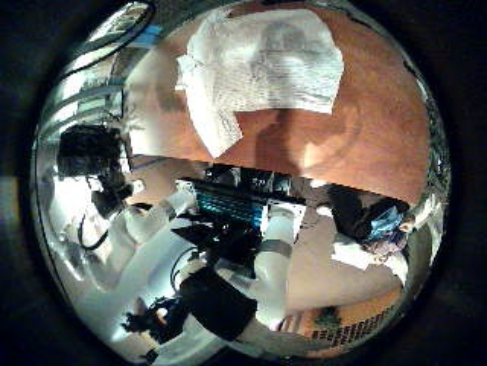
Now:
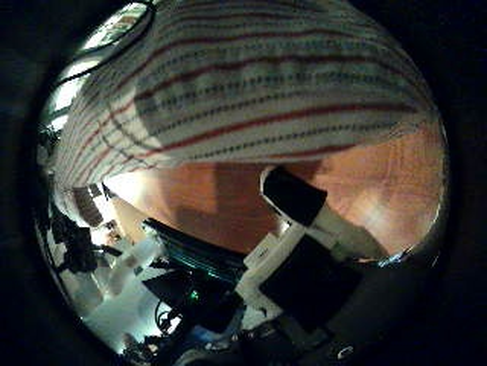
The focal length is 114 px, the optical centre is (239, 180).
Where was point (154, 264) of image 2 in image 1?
[183, 215]
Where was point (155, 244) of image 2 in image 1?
[187, 196]
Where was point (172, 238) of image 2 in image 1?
[206, 186]
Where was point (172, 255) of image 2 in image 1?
[201, 205]
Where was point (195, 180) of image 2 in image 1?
[246, 127]
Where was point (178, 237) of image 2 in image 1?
[211, 185]
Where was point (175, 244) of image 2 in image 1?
[208, 191]
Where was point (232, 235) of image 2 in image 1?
[262, 158]
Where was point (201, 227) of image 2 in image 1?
[244, 156]
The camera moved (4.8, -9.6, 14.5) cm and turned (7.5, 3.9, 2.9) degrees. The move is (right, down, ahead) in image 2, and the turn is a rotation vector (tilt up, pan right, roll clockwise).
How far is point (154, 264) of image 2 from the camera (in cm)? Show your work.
Same point in image 1: (183, 215)
Lens distortion: too large to triangulate
Estimated depth ≈ 33.9 cm
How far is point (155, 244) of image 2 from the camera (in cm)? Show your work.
Same point in image 1: (187, 196)
Lens distortion: too large to triangulate
Estimated depth ≈ 34.3 cm
